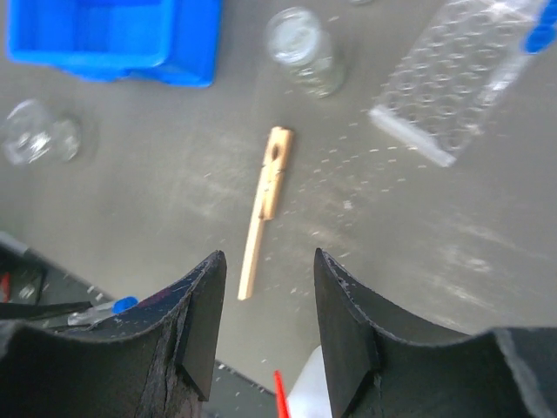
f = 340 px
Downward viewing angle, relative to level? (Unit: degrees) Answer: 70
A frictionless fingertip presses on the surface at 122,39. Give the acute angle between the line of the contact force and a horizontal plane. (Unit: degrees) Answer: 89
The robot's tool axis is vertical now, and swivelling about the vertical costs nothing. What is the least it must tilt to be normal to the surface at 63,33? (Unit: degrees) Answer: 88
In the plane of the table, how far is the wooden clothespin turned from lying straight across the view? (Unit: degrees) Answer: 76
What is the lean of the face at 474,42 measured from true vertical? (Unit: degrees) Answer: 89
